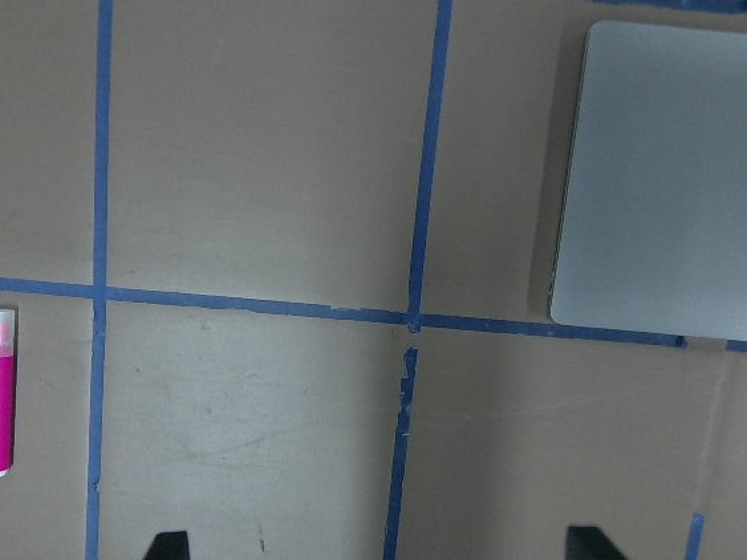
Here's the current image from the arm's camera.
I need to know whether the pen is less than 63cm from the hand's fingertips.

yes

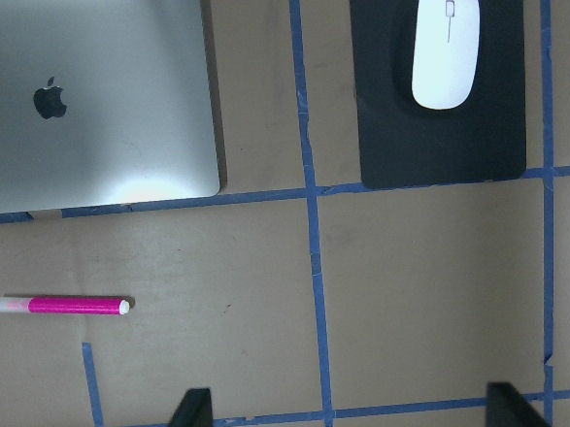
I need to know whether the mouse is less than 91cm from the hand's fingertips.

yes

